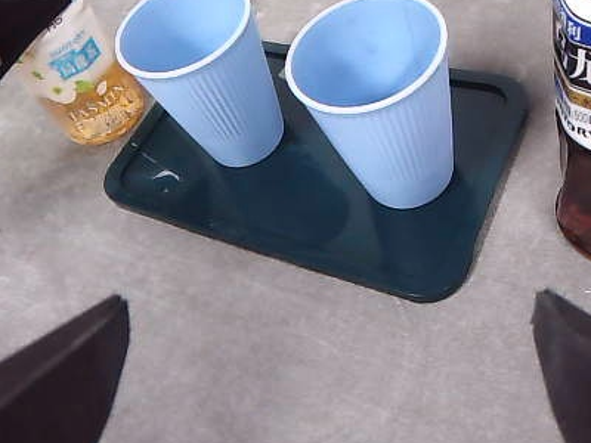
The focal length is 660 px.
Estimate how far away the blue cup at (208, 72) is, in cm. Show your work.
True size ≈ 7.1 cm
Edges: (169, 112), (255, 27)
Size in the image = √((255 - 169)² + (112 - 27)²) = 121 px
Distance from the camera = focal length × true size / size in the image = 660 × 7.1 / 121 = 38.7 cm
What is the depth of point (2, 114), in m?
0.552
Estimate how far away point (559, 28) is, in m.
0.245
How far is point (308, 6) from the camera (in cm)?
52.7
